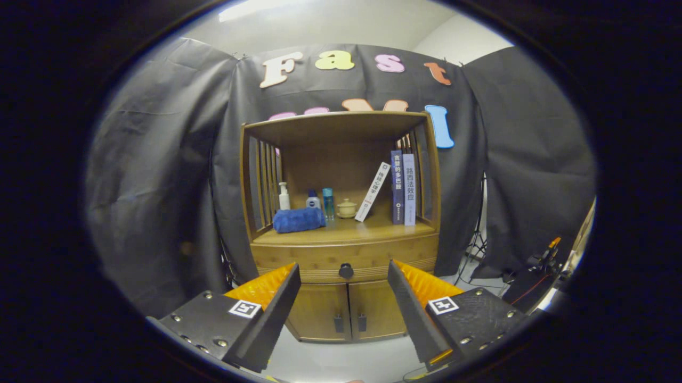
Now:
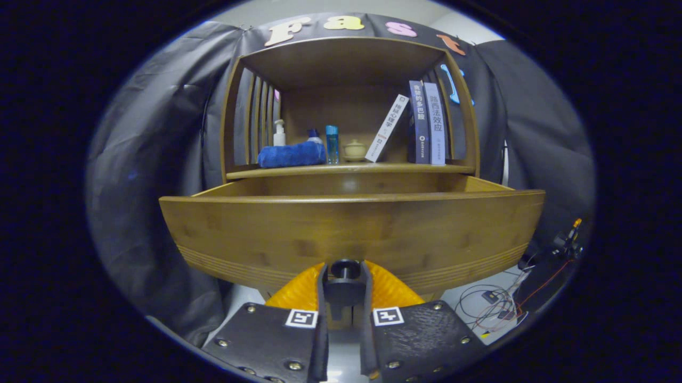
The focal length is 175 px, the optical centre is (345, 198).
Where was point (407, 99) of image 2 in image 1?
[388, 167]
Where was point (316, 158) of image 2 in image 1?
[318, 224]
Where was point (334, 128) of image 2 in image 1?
[329, 190]
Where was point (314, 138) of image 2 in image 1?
[313, 198]
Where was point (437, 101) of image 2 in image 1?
[412, 172]
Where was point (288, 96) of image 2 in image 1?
[287, 151]
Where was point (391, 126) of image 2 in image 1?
[375, 193]
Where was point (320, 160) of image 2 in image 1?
[321, 225]
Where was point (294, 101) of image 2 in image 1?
[293, 157]
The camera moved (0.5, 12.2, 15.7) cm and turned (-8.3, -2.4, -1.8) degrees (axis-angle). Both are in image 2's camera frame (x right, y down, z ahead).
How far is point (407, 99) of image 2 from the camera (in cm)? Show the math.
Same point in image 1: (388, 167)
Lens distortion: too large to triangulate
Depth by eye ≈ 40.0 cm
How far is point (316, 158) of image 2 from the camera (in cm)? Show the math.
Same point in image 1: (318, 224)
Lens distortion: too large to triangulate
Depth by eye ≈ 42.4 cm
